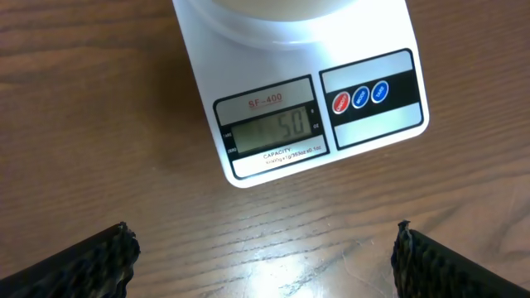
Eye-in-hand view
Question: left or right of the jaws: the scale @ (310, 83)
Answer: right

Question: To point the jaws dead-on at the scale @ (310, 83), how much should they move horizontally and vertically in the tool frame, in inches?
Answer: 1.1 right, then 1.3 up

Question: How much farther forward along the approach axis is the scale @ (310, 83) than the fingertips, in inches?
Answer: 4.2

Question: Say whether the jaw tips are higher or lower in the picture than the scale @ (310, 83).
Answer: lower

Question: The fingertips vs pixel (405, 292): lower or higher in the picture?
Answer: higher

